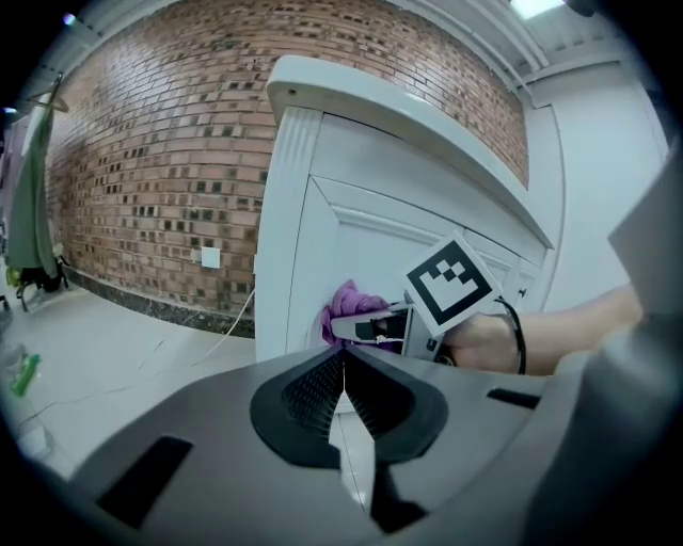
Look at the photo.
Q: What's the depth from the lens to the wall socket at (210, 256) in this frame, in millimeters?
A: 578 millimeters
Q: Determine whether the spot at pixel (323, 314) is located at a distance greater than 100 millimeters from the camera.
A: Yes
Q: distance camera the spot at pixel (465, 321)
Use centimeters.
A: 11.8 centimeters
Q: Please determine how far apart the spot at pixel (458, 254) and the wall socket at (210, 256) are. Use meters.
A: 0.808 meters
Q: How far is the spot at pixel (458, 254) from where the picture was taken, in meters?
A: 0.112 meters
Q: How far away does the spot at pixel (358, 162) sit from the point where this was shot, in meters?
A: 0.188 meters
